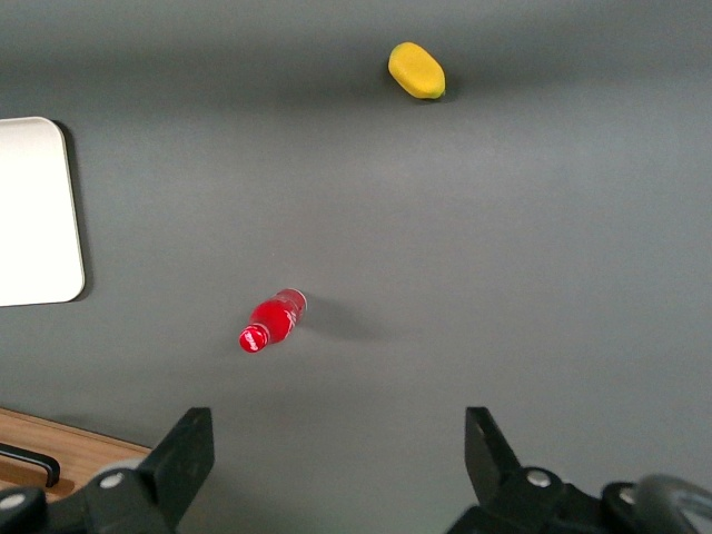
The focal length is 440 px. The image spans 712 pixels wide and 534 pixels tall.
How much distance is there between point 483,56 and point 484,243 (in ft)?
0.792

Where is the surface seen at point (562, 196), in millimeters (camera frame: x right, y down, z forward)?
(267, -90, 593)

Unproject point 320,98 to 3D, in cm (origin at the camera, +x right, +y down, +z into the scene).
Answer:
(-5.5, -21.9, 58.4)

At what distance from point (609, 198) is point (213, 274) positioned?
1.807 feet

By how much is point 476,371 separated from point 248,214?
391mm

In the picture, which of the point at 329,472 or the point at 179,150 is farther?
the point at 329,472

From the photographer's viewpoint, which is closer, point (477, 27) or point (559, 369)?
point (477, 27)

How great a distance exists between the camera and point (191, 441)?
12.4cm

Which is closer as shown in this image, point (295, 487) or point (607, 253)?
point (607, 253)

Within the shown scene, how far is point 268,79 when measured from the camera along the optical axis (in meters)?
0.585

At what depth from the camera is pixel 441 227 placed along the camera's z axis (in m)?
0.604

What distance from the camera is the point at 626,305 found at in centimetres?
61.6

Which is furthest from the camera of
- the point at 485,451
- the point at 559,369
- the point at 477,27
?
the point at 559,369

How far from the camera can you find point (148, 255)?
0.624m

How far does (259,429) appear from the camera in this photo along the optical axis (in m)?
0.656

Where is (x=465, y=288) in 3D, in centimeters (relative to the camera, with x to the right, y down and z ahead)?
(14.3, 3.5, 61.5)

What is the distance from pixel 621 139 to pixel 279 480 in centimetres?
67.9

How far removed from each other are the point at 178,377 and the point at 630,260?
0.659 m

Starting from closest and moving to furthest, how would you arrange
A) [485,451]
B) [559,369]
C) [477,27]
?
[485,451]
[477,27]
[559,369]

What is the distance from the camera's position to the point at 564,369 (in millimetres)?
630

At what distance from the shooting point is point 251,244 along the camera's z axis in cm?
61.6

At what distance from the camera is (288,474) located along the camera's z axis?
66.5 centimetres

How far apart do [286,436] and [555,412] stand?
15.55 inches
